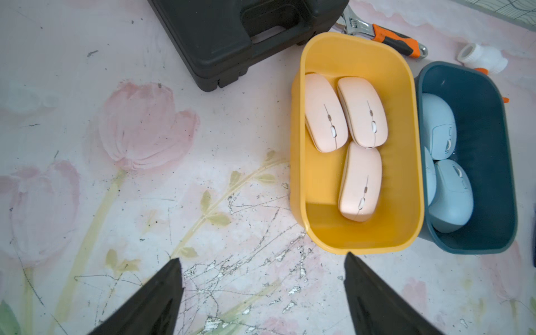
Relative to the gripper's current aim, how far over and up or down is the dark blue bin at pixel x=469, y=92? Slide 13.1 inches to the right and 1.8 inches up.
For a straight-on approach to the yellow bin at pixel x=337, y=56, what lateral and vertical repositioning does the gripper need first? I'd say 4.1 inches to the right and 3.7 inches up.
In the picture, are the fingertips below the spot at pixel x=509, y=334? No.
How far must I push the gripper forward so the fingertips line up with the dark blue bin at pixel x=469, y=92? Approximately 10.1 inches.
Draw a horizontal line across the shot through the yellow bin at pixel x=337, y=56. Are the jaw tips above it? No.
